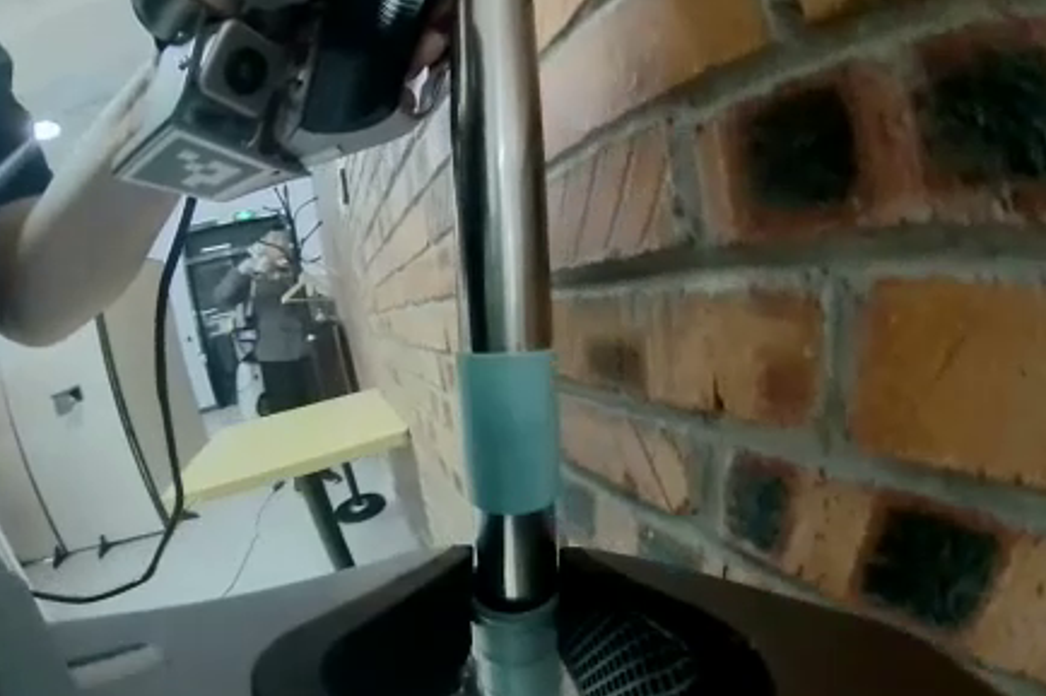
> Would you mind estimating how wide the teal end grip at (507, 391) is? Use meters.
About 0.025 meters, judging by the image.
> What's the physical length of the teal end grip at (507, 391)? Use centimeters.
About 4.4 centimeters.
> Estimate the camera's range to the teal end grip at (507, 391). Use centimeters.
The teal end grip at (507, 391) sits about 9.2 centimeters away.
